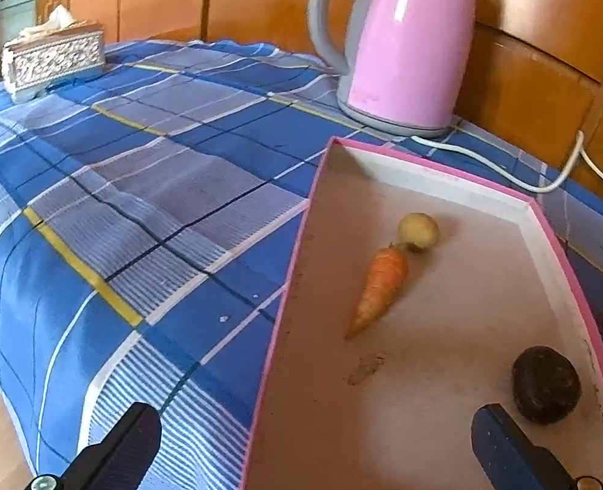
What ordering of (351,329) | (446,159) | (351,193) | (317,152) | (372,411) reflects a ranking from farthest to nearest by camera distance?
1. (446,159)
2. (317,152)
3. (351,193)
4. (351,329)
5. (372,411)

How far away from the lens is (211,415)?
0.470 ft

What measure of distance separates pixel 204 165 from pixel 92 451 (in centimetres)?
25.8

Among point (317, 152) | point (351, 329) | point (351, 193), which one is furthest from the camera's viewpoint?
point (317, 152)

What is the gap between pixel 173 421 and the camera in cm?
14.3

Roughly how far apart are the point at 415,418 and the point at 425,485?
0.033 metres

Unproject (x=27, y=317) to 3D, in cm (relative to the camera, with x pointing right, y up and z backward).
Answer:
(-17.2, -3.8, -18.5)

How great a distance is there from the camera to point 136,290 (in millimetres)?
188

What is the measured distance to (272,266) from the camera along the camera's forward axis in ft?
0.706

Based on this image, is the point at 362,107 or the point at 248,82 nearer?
the point at 362,107

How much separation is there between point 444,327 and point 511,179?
274mm

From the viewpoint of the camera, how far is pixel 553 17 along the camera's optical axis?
14.43 inches

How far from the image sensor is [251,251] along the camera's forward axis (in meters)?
0.223

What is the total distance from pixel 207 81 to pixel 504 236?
43.1cm

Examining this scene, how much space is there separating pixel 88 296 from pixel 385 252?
0.551 feet

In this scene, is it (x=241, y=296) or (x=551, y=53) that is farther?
(x=551, y=53)

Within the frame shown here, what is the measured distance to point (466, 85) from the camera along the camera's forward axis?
1.644 feet

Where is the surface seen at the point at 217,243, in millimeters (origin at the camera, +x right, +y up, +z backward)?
(-51, 1, -225)

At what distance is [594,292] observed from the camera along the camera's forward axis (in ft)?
0.851

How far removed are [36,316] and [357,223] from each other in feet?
0.719

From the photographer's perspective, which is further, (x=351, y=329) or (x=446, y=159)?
(x=446, y=159)

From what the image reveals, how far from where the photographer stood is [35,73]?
0.425m

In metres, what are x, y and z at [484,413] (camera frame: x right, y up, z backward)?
(0.055, -0.049, -0.093)
